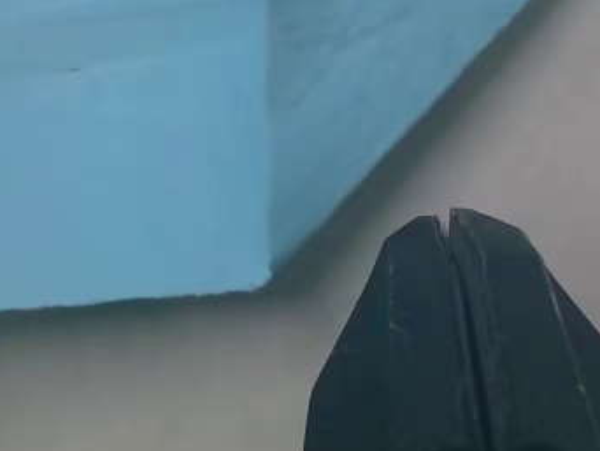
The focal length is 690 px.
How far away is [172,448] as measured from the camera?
0.11 meters

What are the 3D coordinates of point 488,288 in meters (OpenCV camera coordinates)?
(0.019, 0.006, 0.069)

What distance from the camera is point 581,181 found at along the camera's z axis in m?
0.11

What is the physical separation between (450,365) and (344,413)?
1.1 centimetres

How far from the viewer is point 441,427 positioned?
0.06 meters

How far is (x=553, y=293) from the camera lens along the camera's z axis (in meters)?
0.07

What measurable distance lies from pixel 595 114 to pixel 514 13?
0.89 inches

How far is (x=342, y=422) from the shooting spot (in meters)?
0.06

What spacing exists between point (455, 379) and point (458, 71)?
65 millimetres

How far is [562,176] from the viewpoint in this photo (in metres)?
0.11

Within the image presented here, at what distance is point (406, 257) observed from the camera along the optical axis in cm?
7.7

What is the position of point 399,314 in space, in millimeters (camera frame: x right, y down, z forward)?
(10, 9, 69)

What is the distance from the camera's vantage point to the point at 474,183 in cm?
11.2

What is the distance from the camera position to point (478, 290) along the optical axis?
0.229 ft

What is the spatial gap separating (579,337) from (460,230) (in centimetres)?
2.0

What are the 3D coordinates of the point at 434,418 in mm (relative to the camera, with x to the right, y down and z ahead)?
(12, 17, 62)
